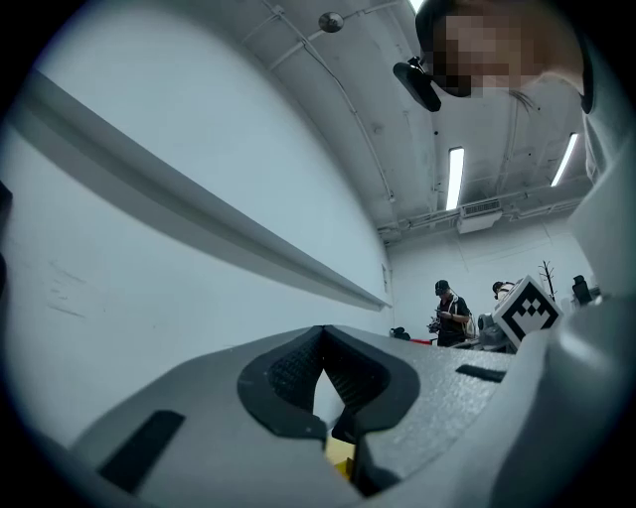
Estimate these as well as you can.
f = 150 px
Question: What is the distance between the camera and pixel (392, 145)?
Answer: 1.80 meters

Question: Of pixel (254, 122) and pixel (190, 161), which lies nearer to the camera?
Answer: pixel (190, 161)

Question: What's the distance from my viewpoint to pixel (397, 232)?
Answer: 3.30 meters

